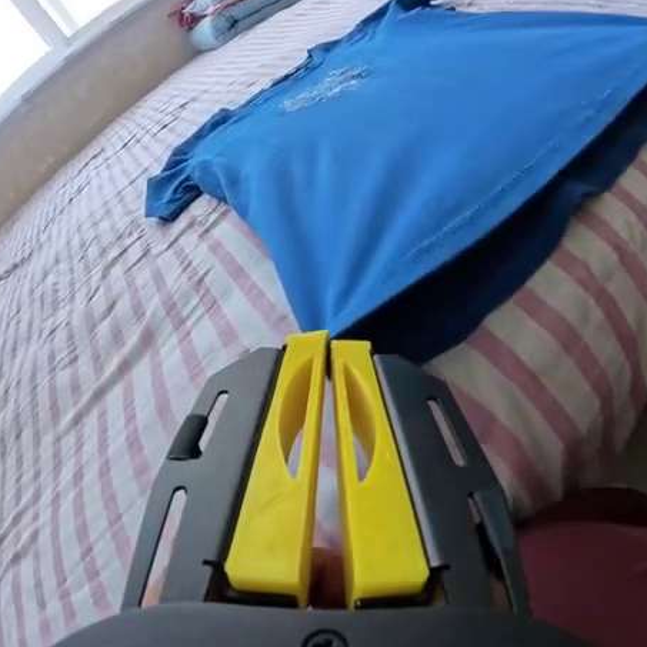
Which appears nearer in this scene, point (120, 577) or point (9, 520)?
point (120, 577)

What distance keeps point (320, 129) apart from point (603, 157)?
0.423 metres

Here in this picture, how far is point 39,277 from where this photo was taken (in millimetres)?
940

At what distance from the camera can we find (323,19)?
1.225 m

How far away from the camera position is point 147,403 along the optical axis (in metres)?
0.417

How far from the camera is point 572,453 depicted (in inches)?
10.77

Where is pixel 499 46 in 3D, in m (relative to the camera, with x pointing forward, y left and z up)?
(0.539, -0.290, 0.456)

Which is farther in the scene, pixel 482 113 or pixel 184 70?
pixel 184 70

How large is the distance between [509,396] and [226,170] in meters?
0.578

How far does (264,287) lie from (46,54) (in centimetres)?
310.4

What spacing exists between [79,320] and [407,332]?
59.6 centimetres

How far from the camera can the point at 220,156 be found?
0.717 meters

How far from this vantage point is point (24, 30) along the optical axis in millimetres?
1894

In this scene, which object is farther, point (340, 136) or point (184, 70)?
point (184, 70)

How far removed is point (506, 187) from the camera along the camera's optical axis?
0.336 metres

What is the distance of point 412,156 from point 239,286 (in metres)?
0.257

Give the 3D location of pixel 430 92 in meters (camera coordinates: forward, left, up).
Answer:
(0.529, -0.159, 0.341)

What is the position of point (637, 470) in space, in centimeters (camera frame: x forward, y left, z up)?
(77.9, -78.6, -35.4)

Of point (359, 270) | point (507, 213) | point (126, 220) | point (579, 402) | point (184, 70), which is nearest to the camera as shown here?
point (579, 402)

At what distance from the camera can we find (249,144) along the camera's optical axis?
69.4cm

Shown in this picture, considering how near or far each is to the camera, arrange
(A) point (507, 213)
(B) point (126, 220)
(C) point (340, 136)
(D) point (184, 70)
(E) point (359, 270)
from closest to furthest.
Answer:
1. (A) point (507, 213)
2. (E) point (359, 270)
3. (C) point (340, 136)
4. (B) point (126, 220)
5. (D) point (184, 70)

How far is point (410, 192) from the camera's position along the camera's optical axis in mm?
405

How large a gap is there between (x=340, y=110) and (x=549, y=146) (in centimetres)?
38.0
